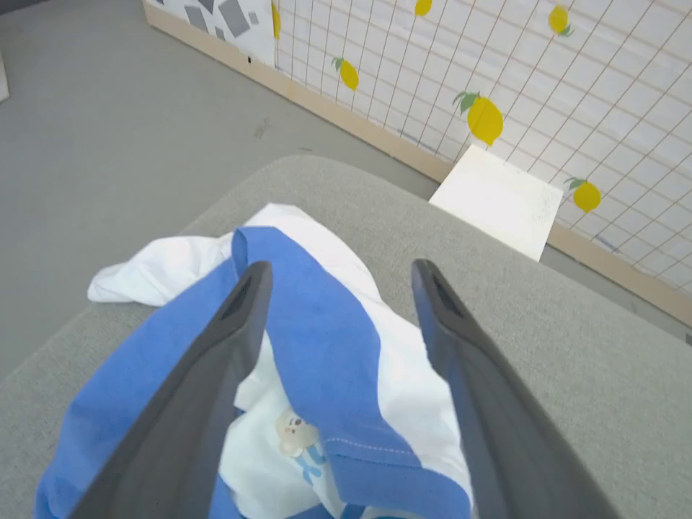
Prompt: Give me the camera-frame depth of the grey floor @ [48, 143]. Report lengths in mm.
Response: 816 mm

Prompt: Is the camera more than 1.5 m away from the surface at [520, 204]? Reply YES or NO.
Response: NO

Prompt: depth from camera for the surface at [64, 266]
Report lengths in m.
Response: 0.658 m

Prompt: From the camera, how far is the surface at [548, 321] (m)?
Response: 0.304 m

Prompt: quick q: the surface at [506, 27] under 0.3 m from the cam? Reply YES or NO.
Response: NO

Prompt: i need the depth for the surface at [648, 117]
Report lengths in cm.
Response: 60.9 cm

